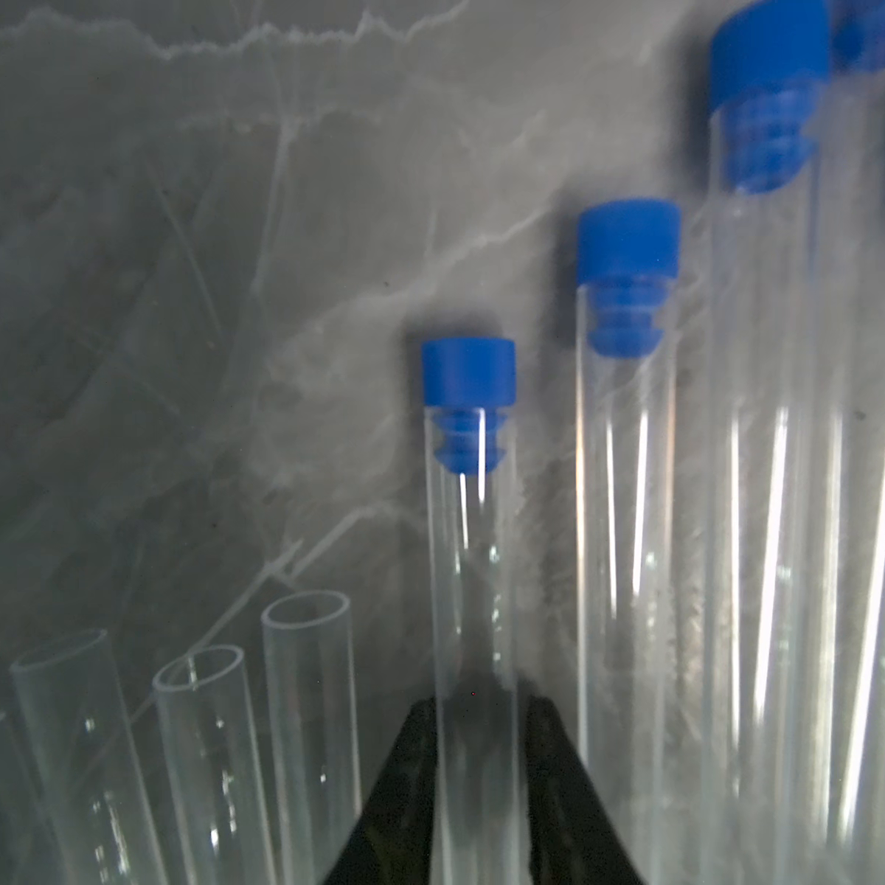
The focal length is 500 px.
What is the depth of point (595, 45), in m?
0.08
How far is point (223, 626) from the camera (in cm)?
10.0
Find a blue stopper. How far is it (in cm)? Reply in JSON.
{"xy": [627, 231], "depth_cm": 7.3}
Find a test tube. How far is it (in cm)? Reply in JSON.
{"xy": [470, 366], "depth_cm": 8.1}
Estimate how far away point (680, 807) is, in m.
0.10
